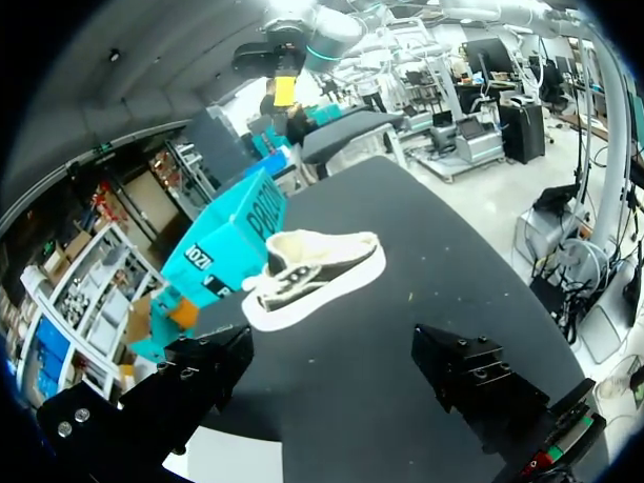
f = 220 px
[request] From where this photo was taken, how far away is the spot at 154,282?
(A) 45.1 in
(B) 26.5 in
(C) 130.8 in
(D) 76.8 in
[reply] D
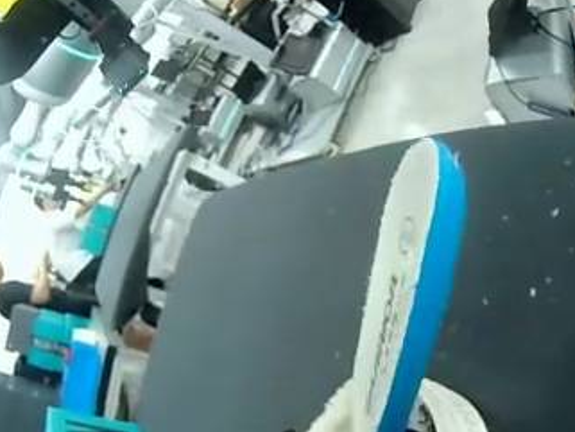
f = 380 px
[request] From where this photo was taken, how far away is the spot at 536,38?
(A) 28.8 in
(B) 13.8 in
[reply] A
